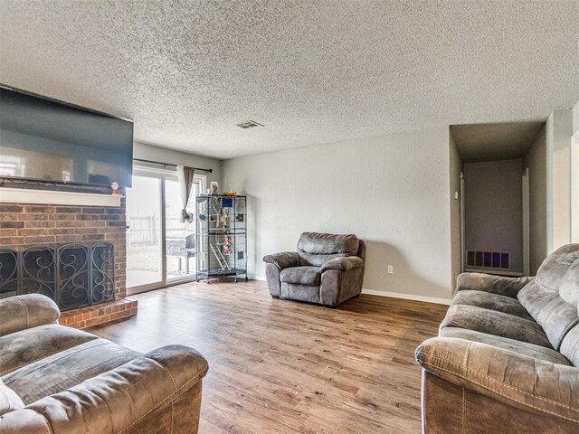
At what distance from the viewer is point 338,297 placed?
142 inches

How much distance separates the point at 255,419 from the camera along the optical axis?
5.41 feet

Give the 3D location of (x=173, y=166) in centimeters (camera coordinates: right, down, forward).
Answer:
(-202, -87, 507)

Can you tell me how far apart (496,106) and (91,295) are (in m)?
4.98

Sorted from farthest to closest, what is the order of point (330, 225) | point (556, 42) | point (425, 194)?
1. point (330, 225)
2. point (425, 194)
3. point (556, 42)

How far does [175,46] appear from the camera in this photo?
79.8 inches

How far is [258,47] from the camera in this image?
6.72ft

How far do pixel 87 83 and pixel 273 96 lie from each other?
5.51 feet

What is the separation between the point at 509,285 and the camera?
242 centimetres

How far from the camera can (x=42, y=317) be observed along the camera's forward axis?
183cm

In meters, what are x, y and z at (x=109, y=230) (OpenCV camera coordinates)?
(-2.22, 0.16, 3.59)

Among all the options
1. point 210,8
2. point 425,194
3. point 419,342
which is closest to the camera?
point 210,8

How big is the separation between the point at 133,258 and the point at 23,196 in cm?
191

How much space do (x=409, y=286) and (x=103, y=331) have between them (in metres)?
3.74

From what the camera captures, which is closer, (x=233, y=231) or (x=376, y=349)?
(x=376, y=349)

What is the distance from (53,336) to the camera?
1630 millimetres

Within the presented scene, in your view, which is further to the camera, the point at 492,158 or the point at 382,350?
the point at 492,158

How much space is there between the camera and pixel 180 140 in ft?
14.8

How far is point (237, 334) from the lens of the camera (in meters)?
2.85

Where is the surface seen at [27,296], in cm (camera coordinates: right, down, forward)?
(-170, 51, 190)

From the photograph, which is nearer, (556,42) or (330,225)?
(556,42)

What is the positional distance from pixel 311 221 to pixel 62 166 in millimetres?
3357

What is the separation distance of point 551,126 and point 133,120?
4.93 meters
